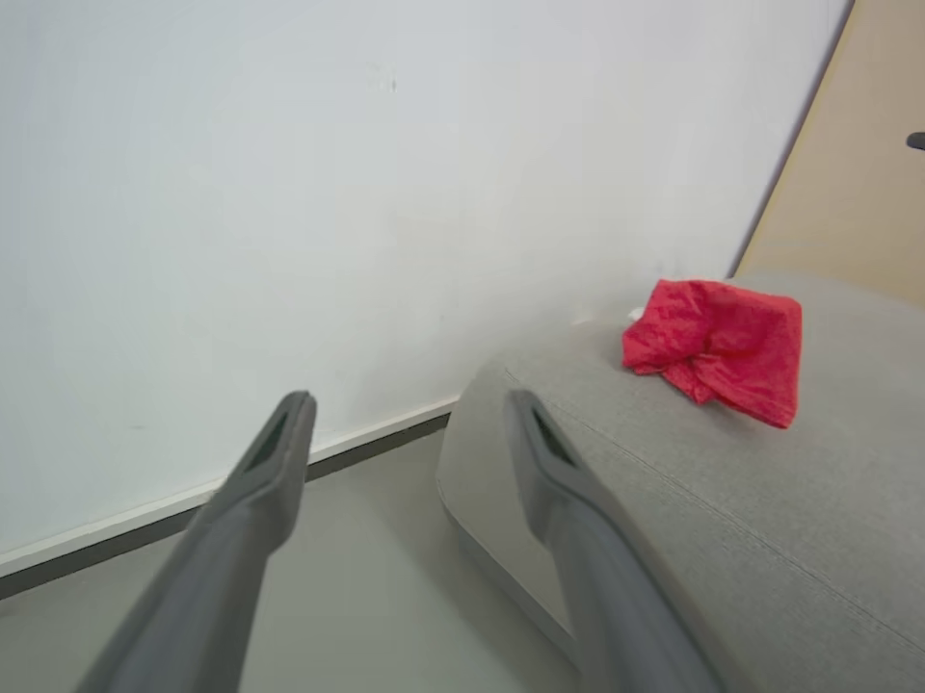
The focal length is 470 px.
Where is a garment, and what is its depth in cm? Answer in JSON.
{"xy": [721, 347], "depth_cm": 47.3}
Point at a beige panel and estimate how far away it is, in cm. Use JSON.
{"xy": [888, 212], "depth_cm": 97.3}
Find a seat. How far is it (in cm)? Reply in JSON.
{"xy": [743, 540], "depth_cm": 37.9}
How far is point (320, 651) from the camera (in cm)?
57.0
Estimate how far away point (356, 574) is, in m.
0.668
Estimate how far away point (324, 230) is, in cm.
60.2
